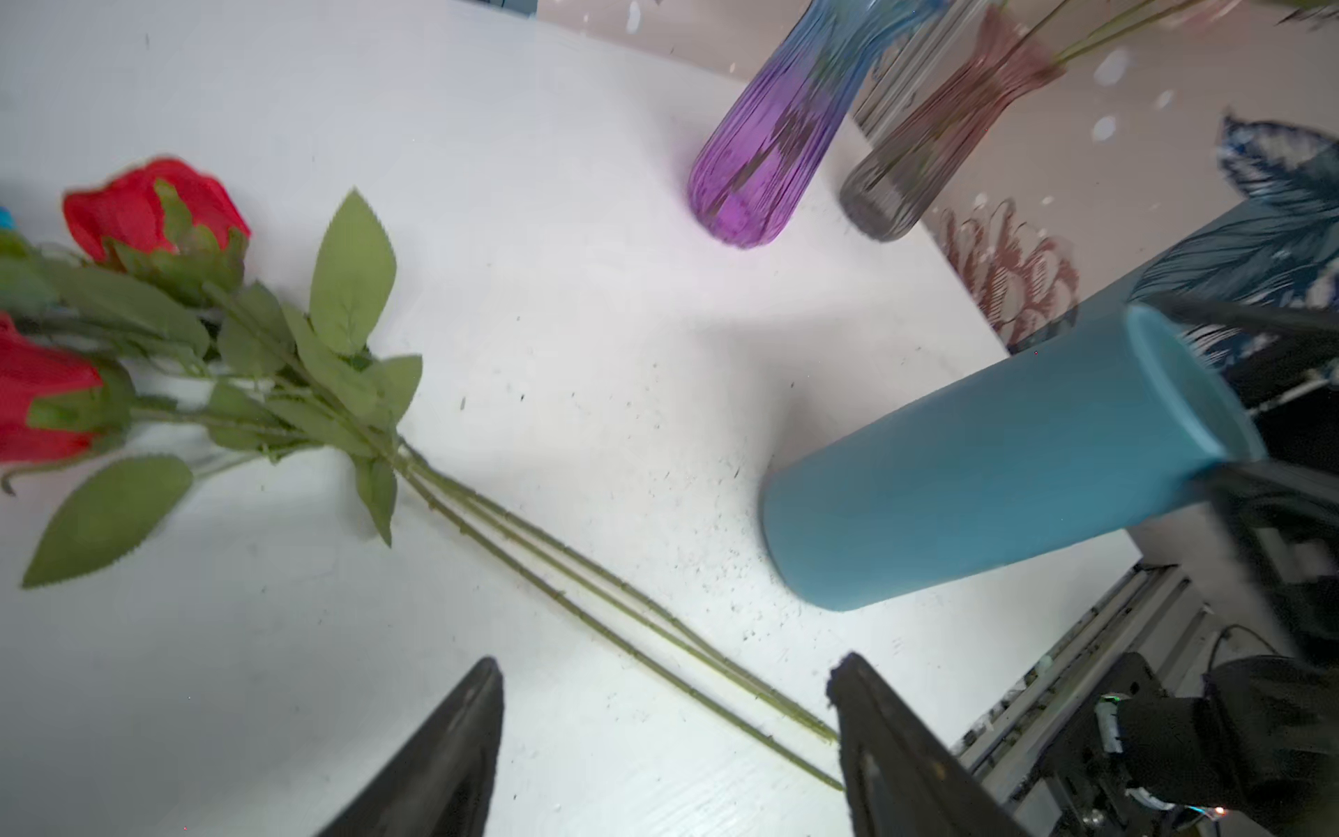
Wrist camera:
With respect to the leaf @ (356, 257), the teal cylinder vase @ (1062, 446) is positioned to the right in the frame.
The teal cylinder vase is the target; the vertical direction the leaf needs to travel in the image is down.
